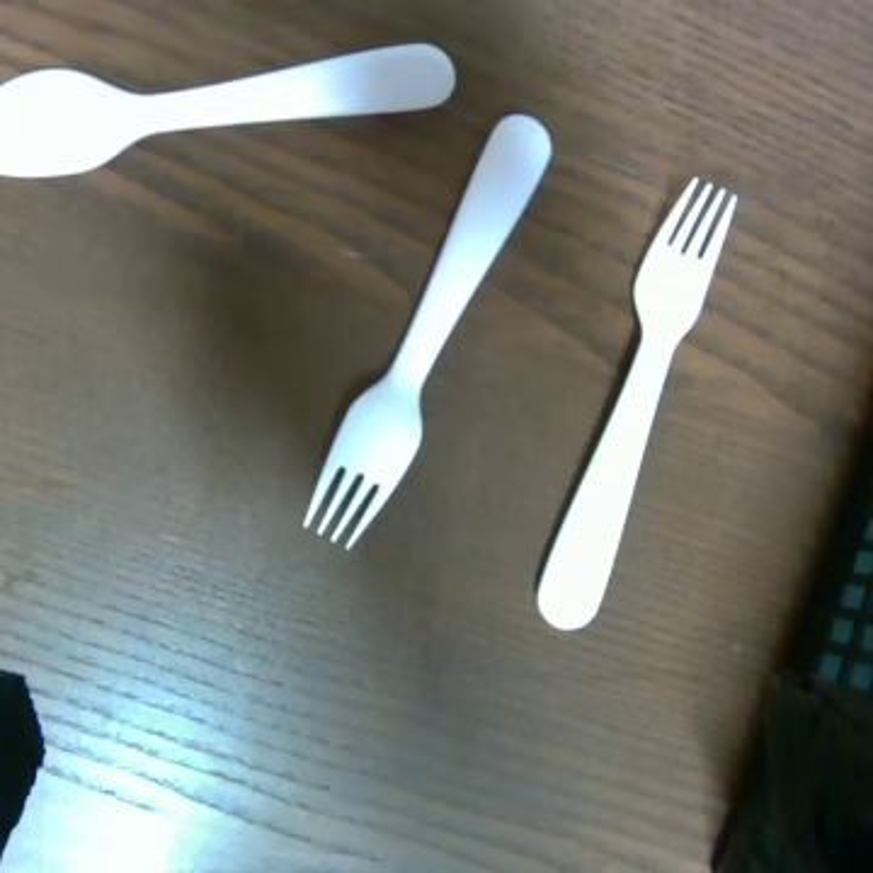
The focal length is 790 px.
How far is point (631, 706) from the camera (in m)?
0.276
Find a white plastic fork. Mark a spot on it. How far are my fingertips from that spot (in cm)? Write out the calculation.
Where the fingertips would meet: at (386, 716), depth ≈ 9.5 cm
White plastic fork: at (675, 270), depth ≈ 28.2 cm
Forward = object depth − fingertip depth = 28.2 − 9.5 = 18.7 cm
Right of the fingertips ≈ 10.2 cm
Down from the fingertips ≈ -9.4 cm
Distance = √(forward² + right² + down²) = √(18.7² + 10.2² + (-9.4)²) = 23.3 cm
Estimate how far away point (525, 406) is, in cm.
27.3
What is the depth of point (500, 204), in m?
0.273
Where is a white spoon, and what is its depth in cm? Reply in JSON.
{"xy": [52, 124], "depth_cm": 24.8}
